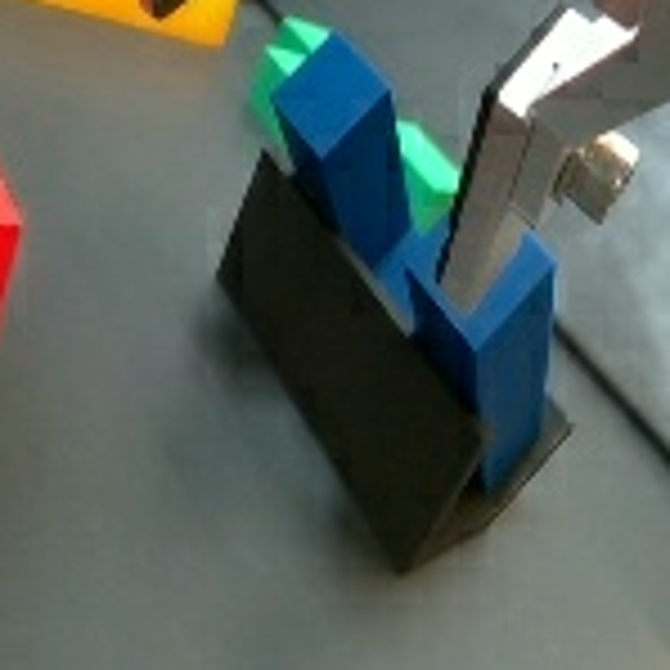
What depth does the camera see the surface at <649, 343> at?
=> 43.0 centimeters.
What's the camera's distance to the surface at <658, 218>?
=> 45.7 centimeters.
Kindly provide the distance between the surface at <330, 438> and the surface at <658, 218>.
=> 29.8 centimeters.
